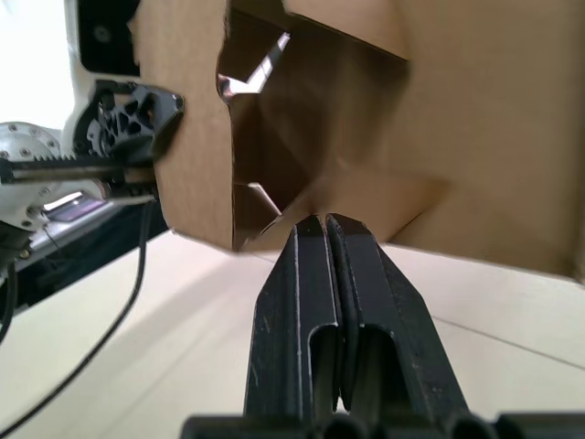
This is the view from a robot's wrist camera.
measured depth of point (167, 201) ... 5 inches
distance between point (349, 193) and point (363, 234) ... 1 inch
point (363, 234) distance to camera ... 3 inches
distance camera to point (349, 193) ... 4 inches
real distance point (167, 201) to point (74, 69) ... 4 inches
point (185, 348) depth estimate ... 15 inches
